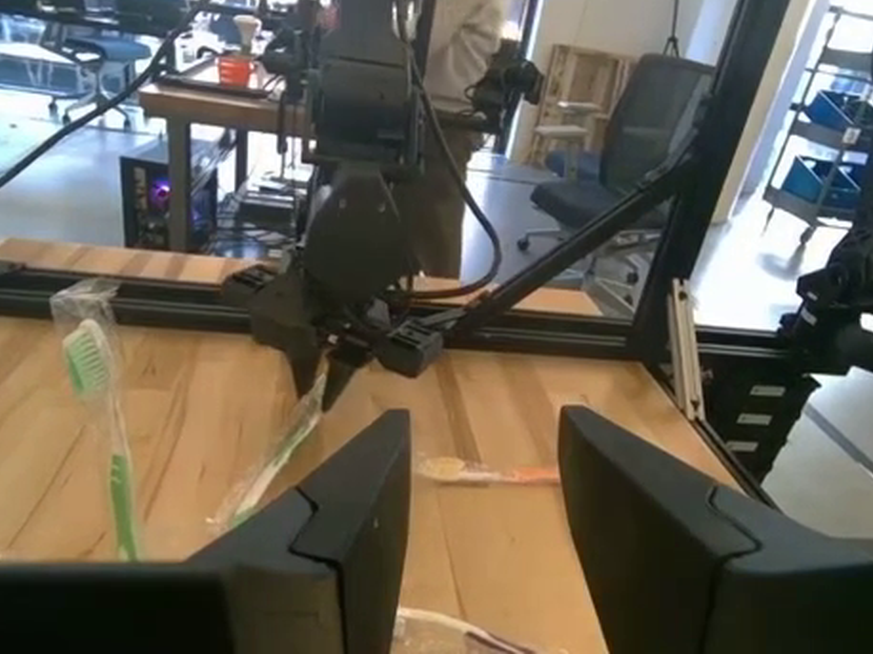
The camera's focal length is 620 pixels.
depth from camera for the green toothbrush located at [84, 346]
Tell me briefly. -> It's 244 millimeters away.
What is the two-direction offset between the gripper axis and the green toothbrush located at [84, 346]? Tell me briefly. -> Move 150 millimeters to the left and 39 millimeters down.
